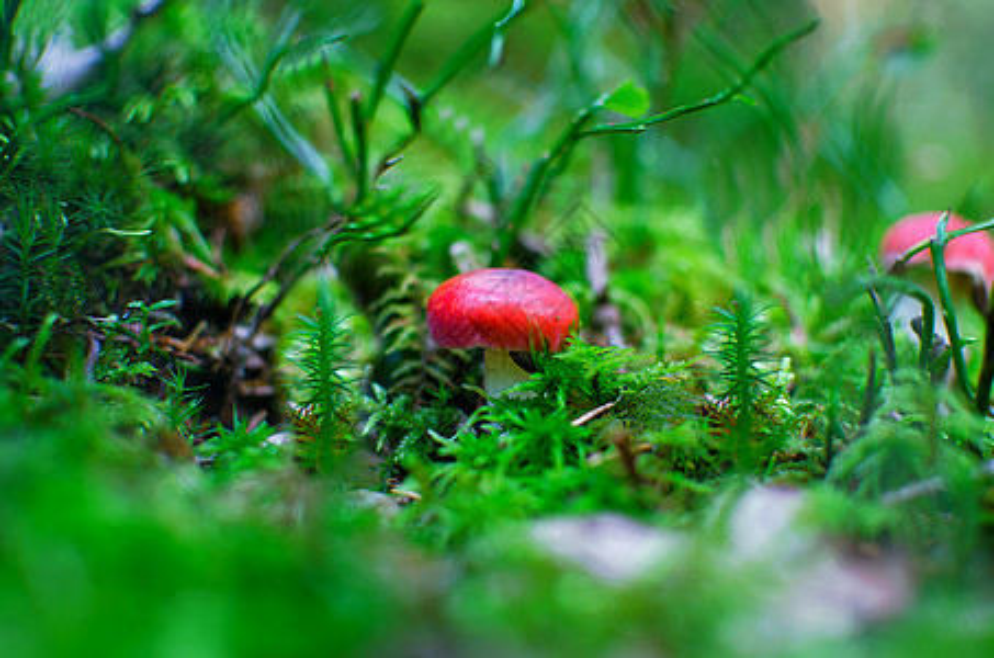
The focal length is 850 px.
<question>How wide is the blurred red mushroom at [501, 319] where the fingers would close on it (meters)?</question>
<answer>That'd be about 0.037 m.</answer>
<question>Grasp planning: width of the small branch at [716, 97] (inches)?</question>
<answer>Looks like 0.1 in.</answer>
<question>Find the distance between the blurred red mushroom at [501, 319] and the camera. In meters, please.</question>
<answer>0.210 m.</answer>
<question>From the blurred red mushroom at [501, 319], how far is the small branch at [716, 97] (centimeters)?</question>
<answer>My estimate is 7.9 cm.</answer>
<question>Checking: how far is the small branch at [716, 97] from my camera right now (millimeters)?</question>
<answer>Depth: 217 mm.</answer>
